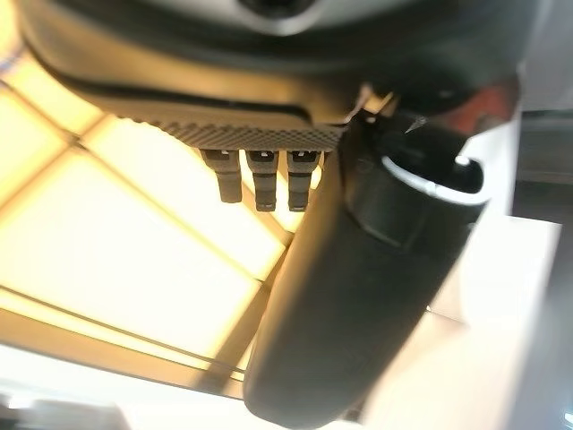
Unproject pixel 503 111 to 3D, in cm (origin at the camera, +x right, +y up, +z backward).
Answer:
(4.1, 2.3, -5.5)

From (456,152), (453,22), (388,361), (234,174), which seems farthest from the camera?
(234,174)

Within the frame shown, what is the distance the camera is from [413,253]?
2.60 inches

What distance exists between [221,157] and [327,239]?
0.226 ft

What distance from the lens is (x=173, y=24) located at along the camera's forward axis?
0.04 metres

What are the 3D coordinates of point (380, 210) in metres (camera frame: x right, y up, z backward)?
(0.018, 0.004, -0.062)

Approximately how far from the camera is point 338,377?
9.8cm

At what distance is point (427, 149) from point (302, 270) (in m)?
0.04

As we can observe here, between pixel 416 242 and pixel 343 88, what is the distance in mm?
38

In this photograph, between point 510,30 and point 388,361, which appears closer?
point 510,30

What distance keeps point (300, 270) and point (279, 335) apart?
0.093ft

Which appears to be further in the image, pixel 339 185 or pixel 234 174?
pixel 234 174

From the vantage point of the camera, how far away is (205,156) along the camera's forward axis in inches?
4.50

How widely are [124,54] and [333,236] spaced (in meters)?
0.05

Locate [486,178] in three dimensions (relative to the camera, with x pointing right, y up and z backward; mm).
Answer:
(47, 12, -69)

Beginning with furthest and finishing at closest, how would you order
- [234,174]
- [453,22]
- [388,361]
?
[234,174], [388,361], [453,22]

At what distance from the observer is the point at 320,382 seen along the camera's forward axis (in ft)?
0.33

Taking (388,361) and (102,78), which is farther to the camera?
(388,361)

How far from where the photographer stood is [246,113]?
0.198 ft

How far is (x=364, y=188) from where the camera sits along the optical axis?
62 mm

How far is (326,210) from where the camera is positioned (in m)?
0.07

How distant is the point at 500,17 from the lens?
0.129 feet

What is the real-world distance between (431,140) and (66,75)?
7.4 centimetres
